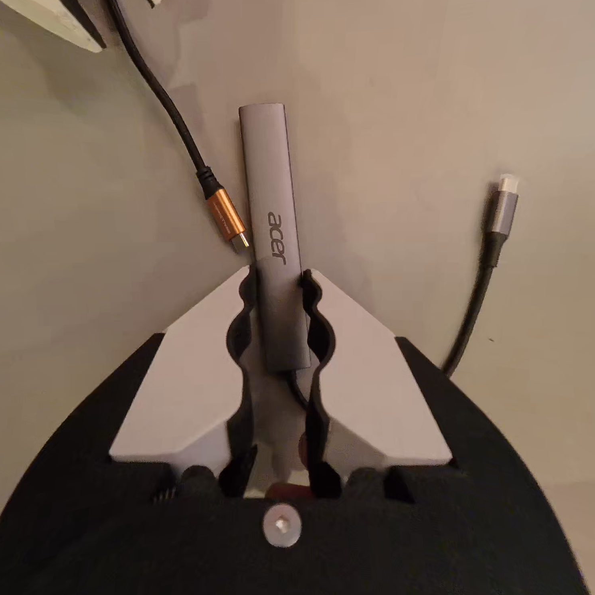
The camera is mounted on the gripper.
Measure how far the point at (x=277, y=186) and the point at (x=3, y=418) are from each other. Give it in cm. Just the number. 16
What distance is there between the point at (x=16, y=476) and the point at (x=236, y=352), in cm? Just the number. 13
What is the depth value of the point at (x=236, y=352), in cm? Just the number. 10
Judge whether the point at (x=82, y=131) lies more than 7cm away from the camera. yes
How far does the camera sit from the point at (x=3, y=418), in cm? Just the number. 14
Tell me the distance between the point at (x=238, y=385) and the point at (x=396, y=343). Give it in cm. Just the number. 5
